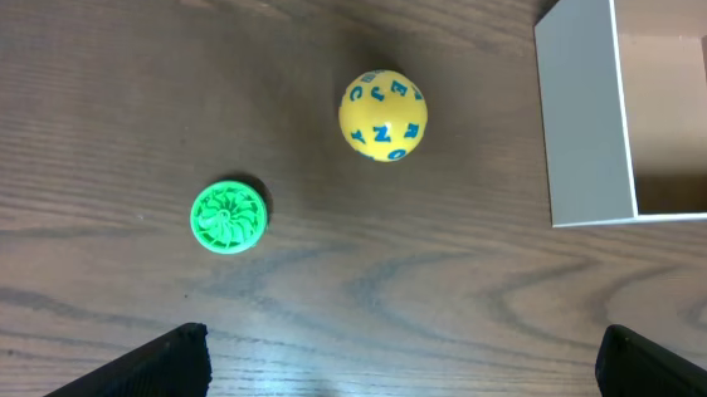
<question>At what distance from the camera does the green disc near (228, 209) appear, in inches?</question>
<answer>11.3 in.</answer>
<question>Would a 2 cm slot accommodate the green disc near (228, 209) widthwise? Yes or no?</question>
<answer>No.</answer>
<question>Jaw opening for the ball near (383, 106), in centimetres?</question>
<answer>Looks like 6.2 cm.</answer>
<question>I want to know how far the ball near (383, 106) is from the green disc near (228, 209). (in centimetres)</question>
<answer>That's roughly 13.0 cm.</answer>
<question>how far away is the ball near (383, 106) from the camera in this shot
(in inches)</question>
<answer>10.8 in.</answer>
